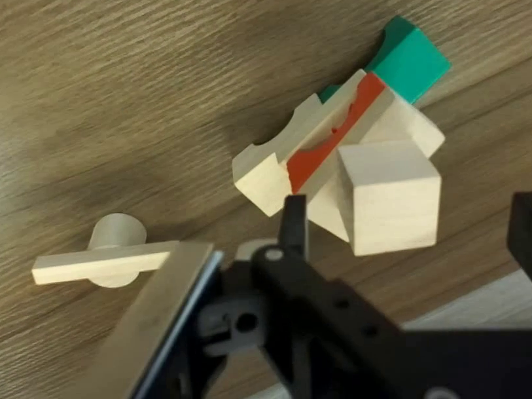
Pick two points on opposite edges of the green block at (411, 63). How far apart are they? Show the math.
Real size ≈ 3.4 cm
Endpoints: (382, 42), (436, 81)
Apparent size = √((436 - 382)² + (81 - 42)²) = 67 px
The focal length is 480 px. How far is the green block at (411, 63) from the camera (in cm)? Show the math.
Distance = focal length · real size / apparent size = 480 · 3.4 / 67 = 24.4 cm
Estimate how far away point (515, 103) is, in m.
0.299
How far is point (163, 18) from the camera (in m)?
0.235
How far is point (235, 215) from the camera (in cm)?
29.7
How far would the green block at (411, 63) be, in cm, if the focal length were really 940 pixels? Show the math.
Distance = focal length · real size / apparent size = 940 · 3.4 / 67 = 47.7 cm
